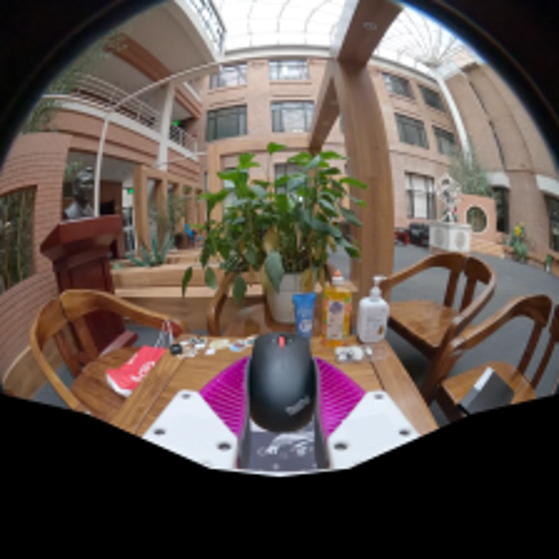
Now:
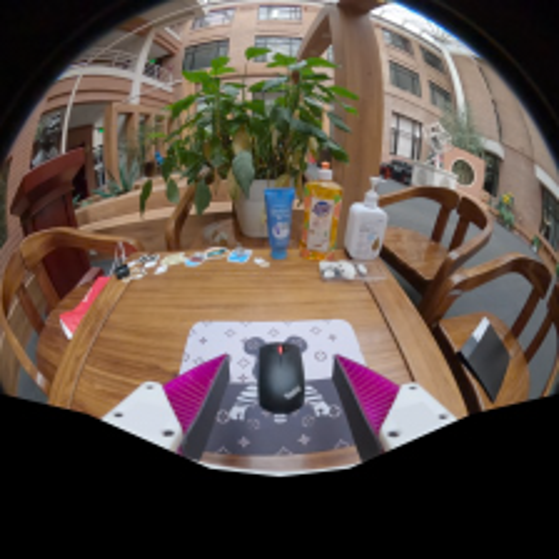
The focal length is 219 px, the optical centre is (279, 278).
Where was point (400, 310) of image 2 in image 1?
[396, 380]
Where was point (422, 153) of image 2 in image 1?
[437, 210]
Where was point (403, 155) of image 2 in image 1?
[419, 217]
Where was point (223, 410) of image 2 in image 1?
[263, 447]
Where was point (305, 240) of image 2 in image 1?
[324, 332]
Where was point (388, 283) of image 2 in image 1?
[389, 360]
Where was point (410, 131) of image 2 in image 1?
[423, 188]
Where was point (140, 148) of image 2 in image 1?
[170, 218]
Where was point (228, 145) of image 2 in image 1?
[260, 244]
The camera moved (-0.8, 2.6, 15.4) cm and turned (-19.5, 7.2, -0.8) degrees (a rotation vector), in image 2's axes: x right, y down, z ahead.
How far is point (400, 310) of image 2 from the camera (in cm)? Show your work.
In image 1: (396, 380)
Lens distortion: too large to triangulate
Depth ≈ 36.2 cm
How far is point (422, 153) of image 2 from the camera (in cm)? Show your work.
In image 1: (437, 210)
Lens distortion: too large to triangulate
Depth ≈ 538.9 cm
